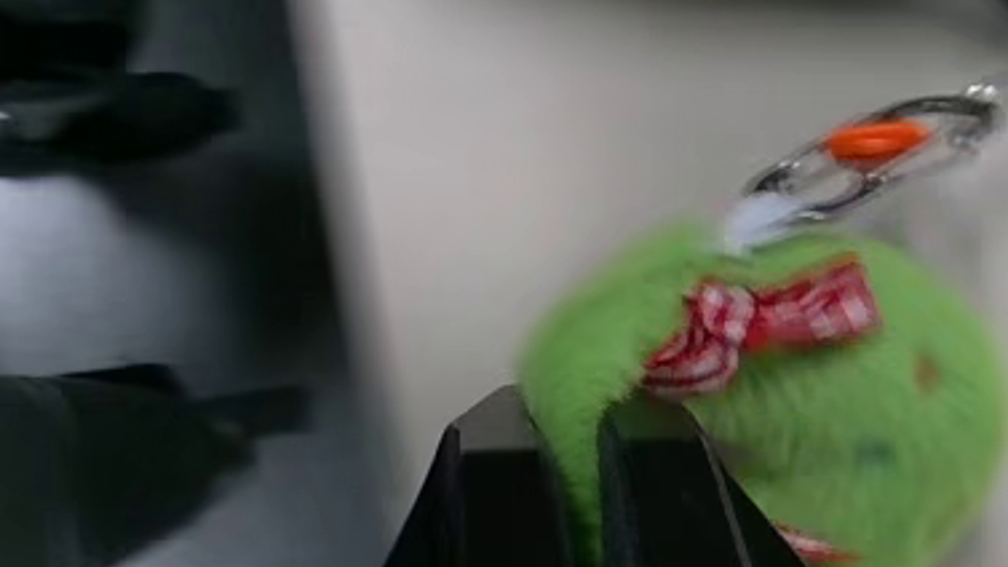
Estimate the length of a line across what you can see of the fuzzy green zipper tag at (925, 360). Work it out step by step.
Actual span ~ 3.8 cm
Endpoints: (803, 150), (992, 476)
Apparent span = sqrt((992 - 803)**2 + (476 - 150)**2) = 377 px
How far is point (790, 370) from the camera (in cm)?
9.6
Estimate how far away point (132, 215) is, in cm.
81.1
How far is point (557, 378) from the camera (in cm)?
8.6
